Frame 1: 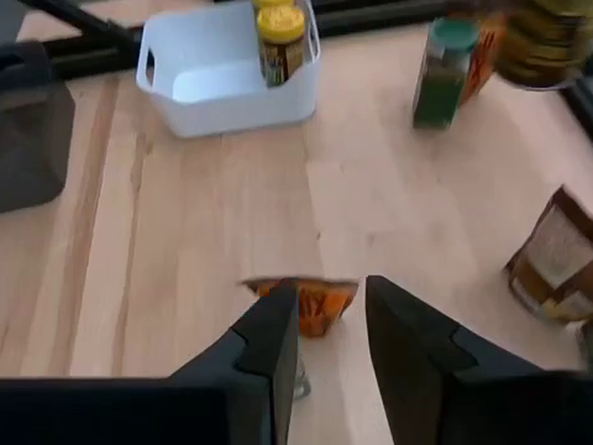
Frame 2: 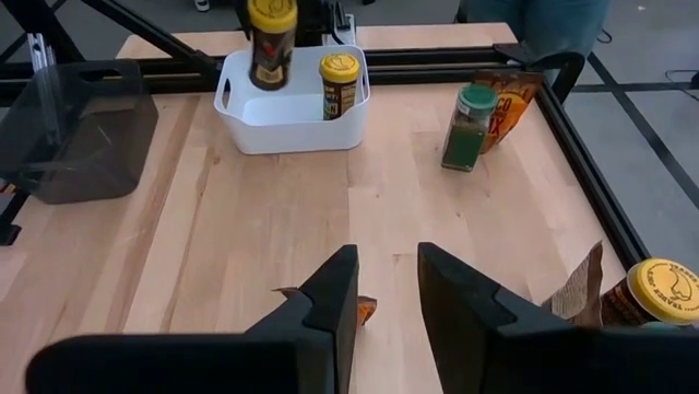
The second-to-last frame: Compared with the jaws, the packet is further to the right in the image.
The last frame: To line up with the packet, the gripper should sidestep right.
